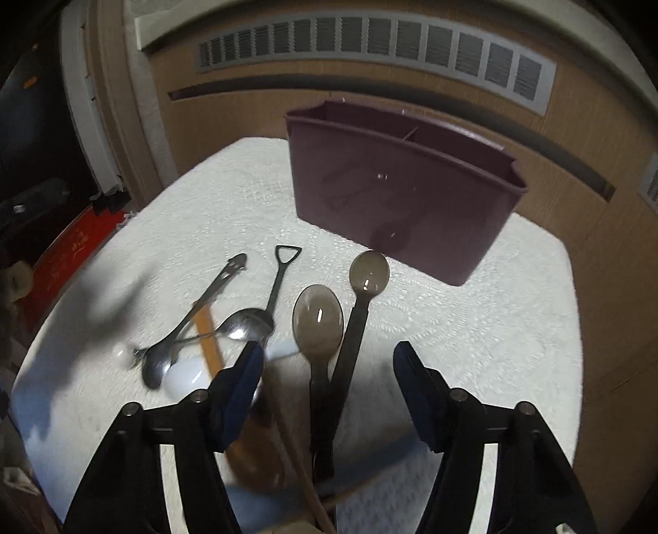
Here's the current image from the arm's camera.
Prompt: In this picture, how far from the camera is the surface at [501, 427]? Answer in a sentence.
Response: The surface at [501, 427] has a depth from the camera of 5.7 cm.

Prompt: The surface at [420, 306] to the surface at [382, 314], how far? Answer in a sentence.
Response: A string stretched from the surface at [420, 306] to the surface at [382, 314] would measure 3.2 cm.

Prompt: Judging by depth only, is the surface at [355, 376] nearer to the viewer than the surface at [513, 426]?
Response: no

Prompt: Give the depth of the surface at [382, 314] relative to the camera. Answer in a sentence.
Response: The surface at [382, 314] appears at a camera distance of 18.1 cm.

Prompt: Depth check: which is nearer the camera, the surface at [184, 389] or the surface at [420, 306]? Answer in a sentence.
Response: Looking at the surface at [184, 389] and the surface at [420, 306], the camera sits closer to the surface at [184, 389].

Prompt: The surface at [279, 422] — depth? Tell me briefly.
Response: The surface at [279, 422] is at a depth of 13.3 cm.

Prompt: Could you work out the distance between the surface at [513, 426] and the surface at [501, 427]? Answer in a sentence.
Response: Between the surface at [513, 426] and the surface at [501, 427], the distance is 0.4 cm.

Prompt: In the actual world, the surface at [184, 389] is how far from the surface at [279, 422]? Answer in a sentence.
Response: The actual distance between the surface at [184, 389] and the surface at [279, 422] is close to 6.9 cm.

